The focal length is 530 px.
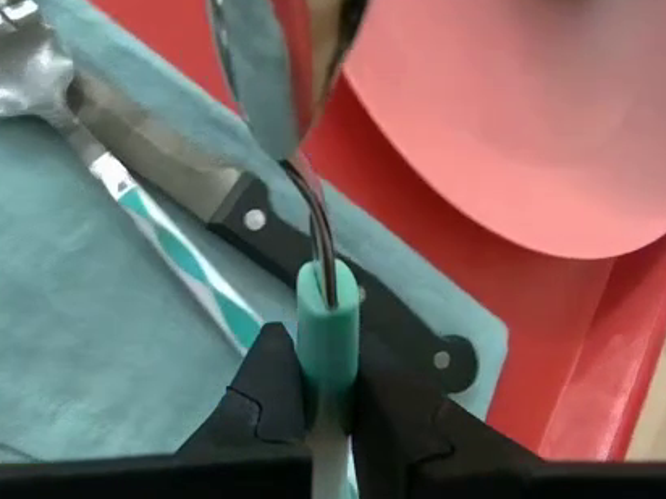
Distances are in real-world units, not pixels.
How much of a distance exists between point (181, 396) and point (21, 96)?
0.09 meters

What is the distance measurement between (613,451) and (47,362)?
0.652 feet

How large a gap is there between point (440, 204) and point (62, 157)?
0.13 m

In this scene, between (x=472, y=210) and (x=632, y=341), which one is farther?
(x=632, y=341)

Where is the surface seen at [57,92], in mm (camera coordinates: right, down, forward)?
(-72, -41, 132)

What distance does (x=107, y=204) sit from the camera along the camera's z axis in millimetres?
139

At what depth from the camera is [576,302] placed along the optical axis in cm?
23.2

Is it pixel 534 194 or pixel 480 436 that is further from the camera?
pixel 534 194

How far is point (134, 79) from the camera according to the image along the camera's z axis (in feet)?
0.48

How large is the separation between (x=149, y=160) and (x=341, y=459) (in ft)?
0.32

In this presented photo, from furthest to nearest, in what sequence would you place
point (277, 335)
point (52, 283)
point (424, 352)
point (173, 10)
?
1. point (424, 352)
2. point (173, 10)
3. point (52, 283)
4. point (277, 335)

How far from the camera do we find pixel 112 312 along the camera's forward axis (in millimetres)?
137

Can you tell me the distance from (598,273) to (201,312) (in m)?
0.18

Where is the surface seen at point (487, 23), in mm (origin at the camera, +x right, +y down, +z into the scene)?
(62, -92, 222)

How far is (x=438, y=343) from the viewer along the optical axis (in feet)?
0.60

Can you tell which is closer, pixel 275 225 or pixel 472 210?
pixel 275 225

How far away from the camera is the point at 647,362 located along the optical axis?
217mm

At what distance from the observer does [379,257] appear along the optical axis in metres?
0.18

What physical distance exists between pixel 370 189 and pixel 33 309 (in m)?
0.11

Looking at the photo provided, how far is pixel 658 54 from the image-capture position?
0.27 metres

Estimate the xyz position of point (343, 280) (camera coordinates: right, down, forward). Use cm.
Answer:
(0.1, 0.5, 8.4)

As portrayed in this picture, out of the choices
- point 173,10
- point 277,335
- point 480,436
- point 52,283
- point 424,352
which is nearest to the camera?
point 480,436

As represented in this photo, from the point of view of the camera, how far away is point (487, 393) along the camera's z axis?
0.20m
